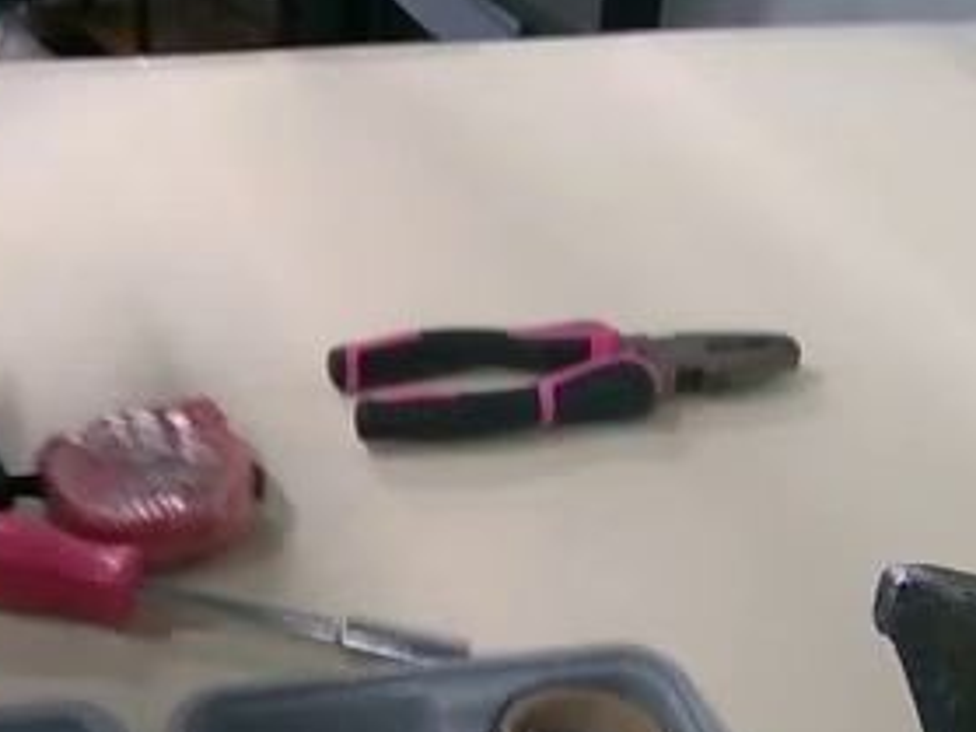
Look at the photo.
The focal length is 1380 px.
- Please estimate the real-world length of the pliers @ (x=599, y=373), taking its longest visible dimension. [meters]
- 0.145 meters
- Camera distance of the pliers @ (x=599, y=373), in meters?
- 0.423 meters
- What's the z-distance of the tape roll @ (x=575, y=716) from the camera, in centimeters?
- 30.7 centimeters
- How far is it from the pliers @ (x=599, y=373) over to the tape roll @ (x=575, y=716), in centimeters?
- 15.1 centimeters
